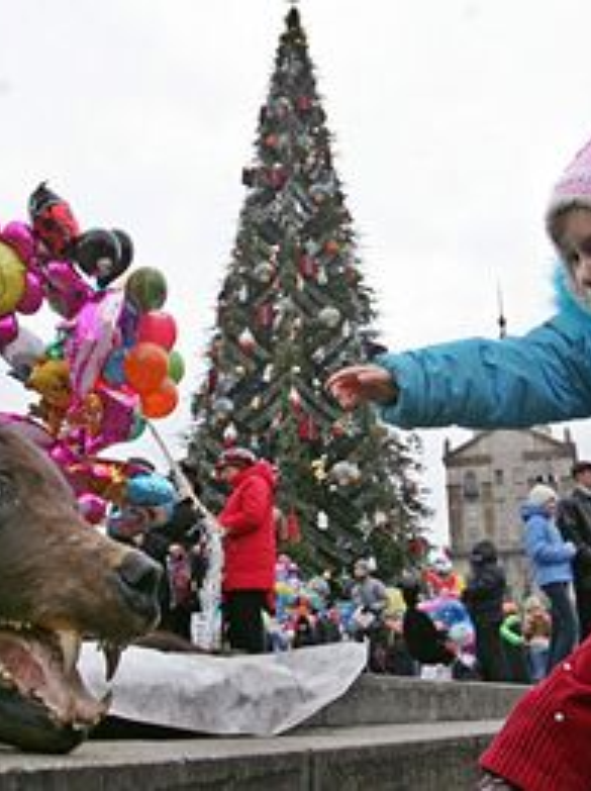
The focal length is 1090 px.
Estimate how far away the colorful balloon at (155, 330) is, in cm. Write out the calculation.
Endpoints: (137, 330), (178, 330)
True span ≈ 28.2 cm
Span in pixels = 178 - 137 = 41 px
Depth = focal length · true span / span in pixels = 1090 · 28.2 / 41 = 749.7 cm
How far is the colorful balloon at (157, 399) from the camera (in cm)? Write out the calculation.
Endpoints: (163, 380), (163, 419)
True span ≈ 27.0 cm
Span in pixels = 419 - 380 = 39 px
Depth = focal length · true span / span in pixels = 1090 · 27.0 / 39 = 754.6 cm
